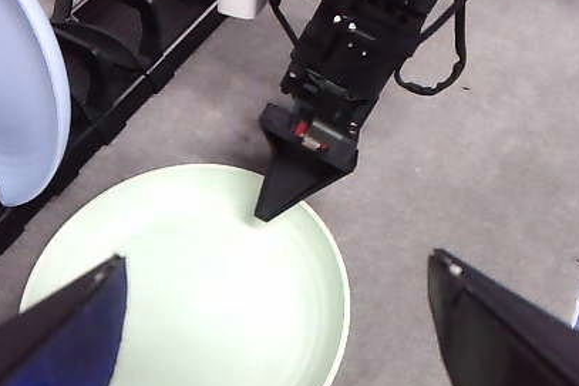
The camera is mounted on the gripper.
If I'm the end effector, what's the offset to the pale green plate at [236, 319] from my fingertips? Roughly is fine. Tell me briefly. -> Travel 0.03 m to the left, 0.17 m down and 0.23 m forward.
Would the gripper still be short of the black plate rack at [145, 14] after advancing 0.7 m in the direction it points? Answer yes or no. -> no
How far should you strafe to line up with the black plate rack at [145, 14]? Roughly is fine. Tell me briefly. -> Maybe 0.10 m to the left.
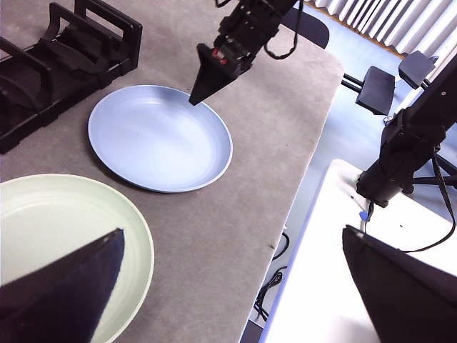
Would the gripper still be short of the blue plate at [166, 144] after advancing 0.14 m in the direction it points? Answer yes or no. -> yes
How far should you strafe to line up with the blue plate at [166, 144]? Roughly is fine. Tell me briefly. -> Maybe 0.10 m to the left.
